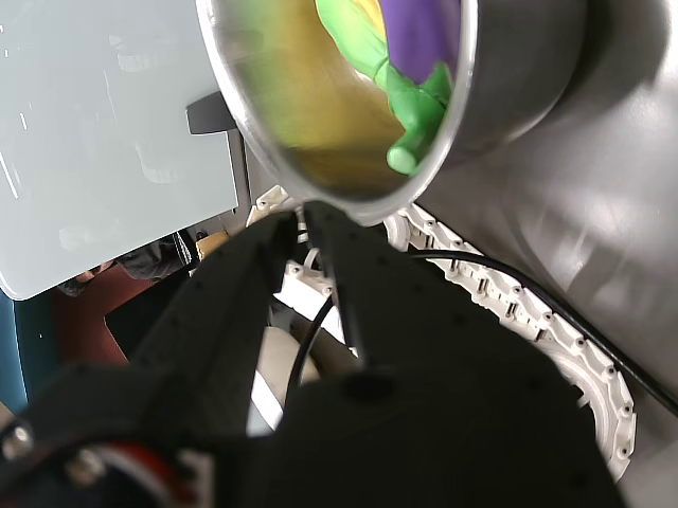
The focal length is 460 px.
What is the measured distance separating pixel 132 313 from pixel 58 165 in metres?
0.561

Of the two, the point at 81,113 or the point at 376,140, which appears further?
the point at 81,113

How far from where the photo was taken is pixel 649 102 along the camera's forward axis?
0.454 ft

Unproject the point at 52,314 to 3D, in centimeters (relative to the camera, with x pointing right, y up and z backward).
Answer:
(-215.3, -45.2, -299.5)

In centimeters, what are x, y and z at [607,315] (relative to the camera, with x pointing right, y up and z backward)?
(14.9, -3.1, -20.3)

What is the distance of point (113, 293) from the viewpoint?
308.7cm

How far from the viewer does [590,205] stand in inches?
7.54

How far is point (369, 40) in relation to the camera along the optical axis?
215 mm

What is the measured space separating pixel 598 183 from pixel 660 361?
10.0 cm

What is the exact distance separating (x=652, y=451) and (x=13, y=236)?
0.664m

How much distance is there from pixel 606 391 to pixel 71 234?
576mm

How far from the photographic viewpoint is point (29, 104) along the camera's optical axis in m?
0.377

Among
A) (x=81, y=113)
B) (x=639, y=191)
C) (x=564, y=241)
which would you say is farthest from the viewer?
(x=81, y=113)

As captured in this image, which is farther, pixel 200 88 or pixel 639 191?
pixel 200 88

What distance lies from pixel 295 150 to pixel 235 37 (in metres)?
0.088

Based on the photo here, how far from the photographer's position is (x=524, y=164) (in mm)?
219

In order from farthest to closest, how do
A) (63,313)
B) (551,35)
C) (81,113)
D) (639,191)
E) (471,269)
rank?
(63,313), (81,113), (471,269), (639,191), (551,35)

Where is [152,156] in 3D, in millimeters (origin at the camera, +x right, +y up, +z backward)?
(-213, 122, -509)

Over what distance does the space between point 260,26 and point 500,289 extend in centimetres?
22.1

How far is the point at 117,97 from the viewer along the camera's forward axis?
0.440 m

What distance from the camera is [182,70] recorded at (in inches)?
18.25

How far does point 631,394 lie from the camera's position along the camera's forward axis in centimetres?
19.6

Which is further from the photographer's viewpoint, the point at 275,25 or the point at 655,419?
the point at 275,25
